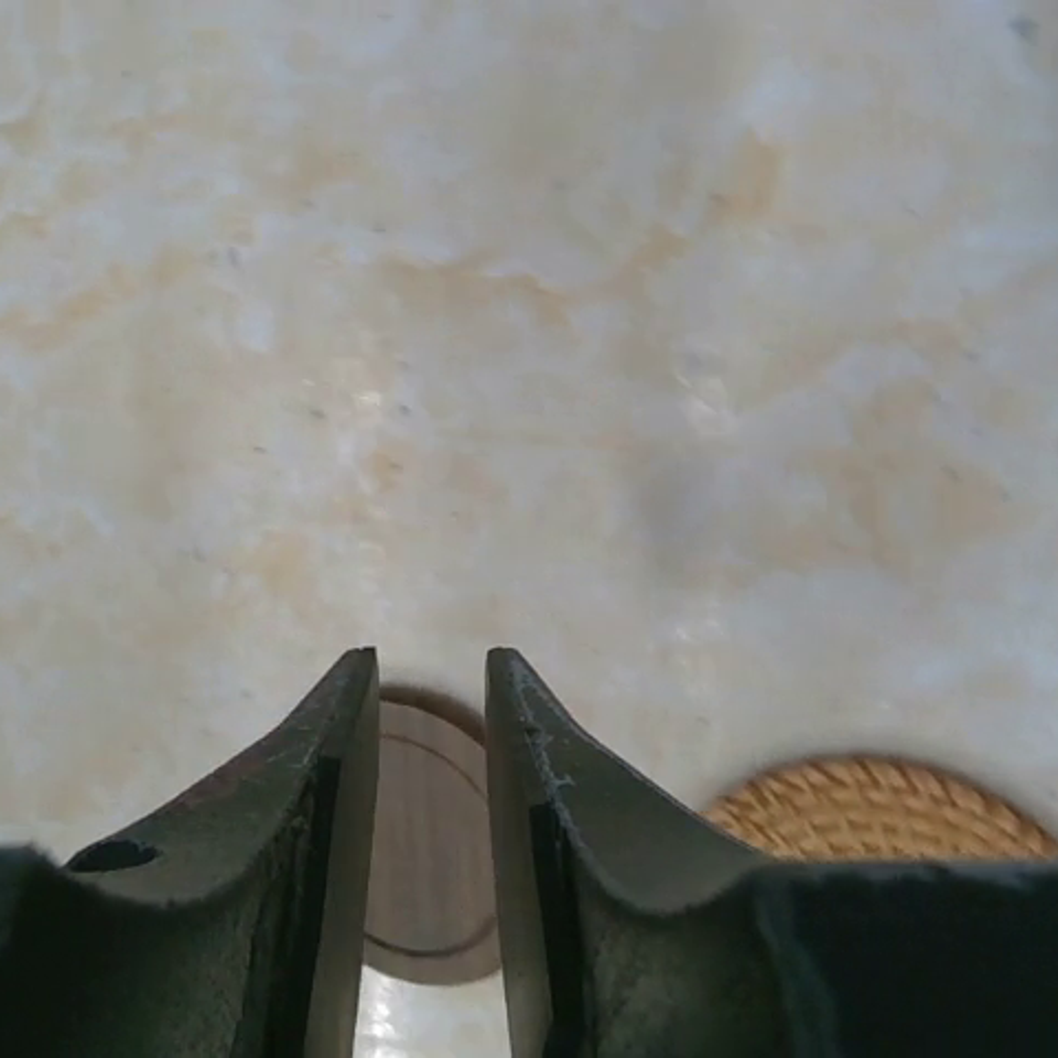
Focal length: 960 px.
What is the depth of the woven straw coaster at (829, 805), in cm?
21.2
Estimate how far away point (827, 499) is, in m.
0.217
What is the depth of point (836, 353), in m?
0.211
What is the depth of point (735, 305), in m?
0.217
